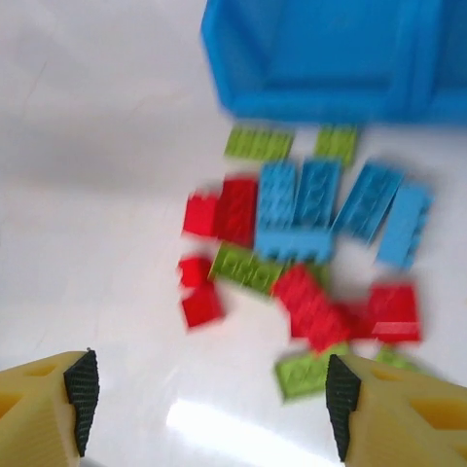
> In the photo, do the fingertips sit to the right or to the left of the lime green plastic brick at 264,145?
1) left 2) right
1)
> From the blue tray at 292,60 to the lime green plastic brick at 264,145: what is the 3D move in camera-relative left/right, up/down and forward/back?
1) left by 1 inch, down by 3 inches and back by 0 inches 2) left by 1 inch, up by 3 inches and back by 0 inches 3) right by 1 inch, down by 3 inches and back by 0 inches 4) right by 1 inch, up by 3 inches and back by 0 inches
1)
